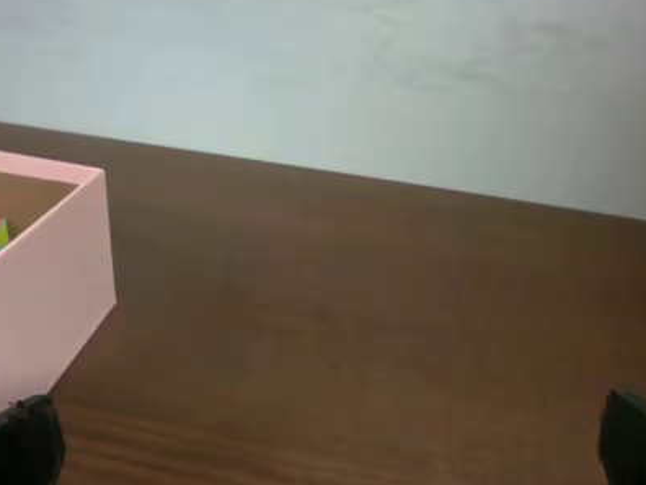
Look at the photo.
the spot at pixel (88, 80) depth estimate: 59.2 cm
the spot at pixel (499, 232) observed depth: 54.9 cm
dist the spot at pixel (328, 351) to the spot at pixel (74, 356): 16.1 cm
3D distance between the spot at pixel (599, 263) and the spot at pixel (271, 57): 39.7 cm
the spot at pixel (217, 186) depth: 54.9 cm
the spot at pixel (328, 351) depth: 36.1 cm
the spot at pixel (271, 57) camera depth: 56.7 cm
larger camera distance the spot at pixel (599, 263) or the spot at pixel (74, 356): the spot at pixel (599, 263)
